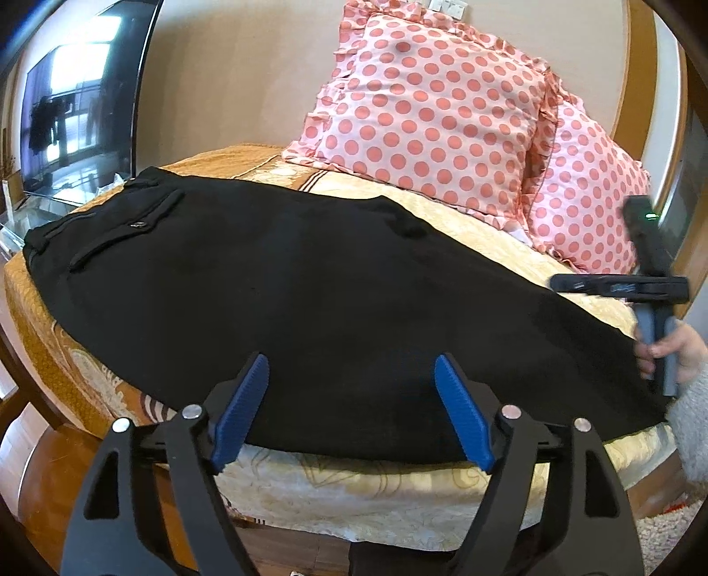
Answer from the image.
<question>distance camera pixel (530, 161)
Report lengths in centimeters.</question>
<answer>~50.8cm</answer>
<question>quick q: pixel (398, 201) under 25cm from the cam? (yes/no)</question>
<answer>No</answer>
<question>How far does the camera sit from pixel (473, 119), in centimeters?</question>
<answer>~40.8cm</answer>
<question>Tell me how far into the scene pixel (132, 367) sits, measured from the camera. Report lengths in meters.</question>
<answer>~0.087m</answer>
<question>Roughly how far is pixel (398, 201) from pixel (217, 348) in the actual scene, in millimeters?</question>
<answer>~363mm</answer>
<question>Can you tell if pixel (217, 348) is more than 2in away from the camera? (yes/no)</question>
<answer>Yes</answer>
